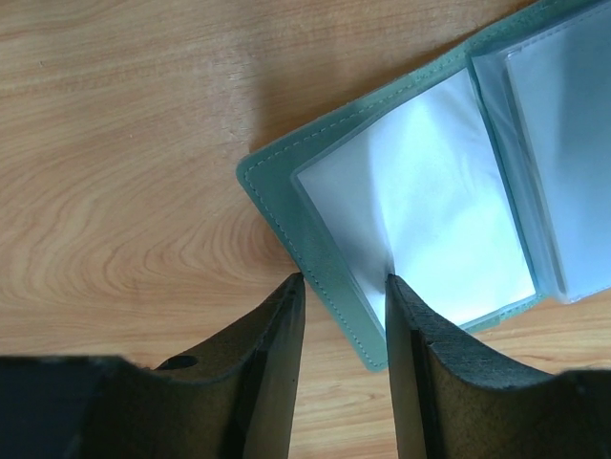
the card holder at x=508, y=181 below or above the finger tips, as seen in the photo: above
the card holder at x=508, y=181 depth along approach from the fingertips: 2 centimetres
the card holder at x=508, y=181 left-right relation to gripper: right
